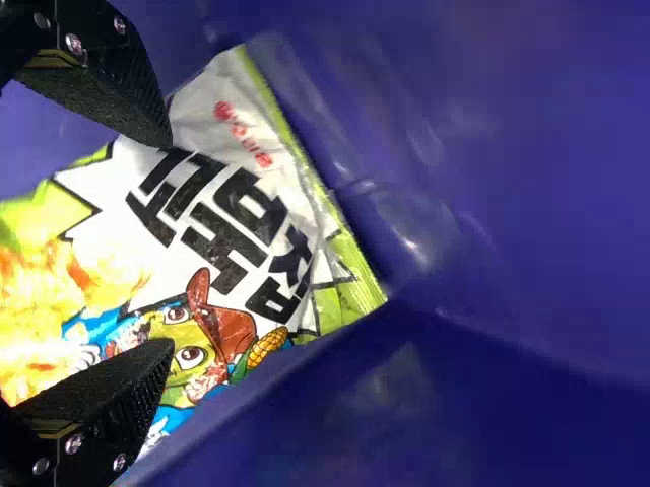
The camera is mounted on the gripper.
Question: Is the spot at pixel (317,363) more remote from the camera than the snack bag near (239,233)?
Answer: yes

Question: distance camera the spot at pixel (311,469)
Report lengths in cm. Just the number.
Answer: 17.9

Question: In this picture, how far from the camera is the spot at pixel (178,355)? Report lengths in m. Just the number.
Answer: 0.194

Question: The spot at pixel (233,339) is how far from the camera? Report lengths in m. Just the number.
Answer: 0.203

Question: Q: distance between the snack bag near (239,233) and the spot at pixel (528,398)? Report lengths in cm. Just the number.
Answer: 14.7

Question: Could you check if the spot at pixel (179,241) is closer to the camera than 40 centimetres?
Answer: yes

